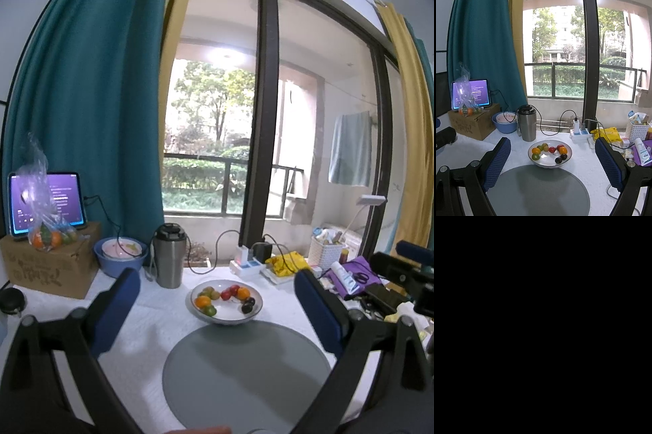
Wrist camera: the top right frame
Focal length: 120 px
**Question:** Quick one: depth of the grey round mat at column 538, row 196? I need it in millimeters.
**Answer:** 307 mm

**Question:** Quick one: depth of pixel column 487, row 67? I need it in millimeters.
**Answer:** 682 mm

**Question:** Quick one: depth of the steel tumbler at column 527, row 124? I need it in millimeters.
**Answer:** 569 mm

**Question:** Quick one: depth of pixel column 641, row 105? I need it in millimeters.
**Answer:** 1701 mm

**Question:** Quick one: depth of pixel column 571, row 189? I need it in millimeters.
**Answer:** 323 mm

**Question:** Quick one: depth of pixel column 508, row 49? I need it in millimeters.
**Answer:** 513 mm

